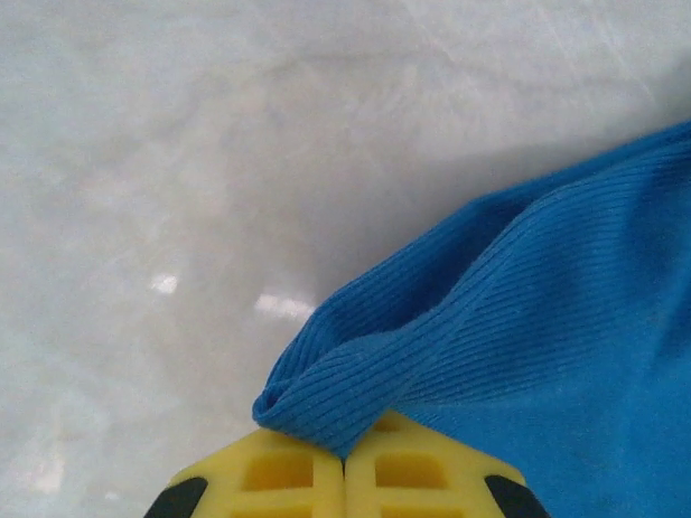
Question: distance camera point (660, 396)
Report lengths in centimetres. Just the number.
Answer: 13.3

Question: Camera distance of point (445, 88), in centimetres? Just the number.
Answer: 10.2

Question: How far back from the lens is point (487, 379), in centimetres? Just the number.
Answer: 11.3

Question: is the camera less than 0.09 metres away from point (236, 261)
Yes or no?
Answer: No.

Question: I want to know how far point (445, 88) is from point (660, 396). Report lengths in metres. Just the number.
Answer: 0.114

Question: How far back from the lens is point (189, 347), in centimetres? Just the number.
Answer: 13.0

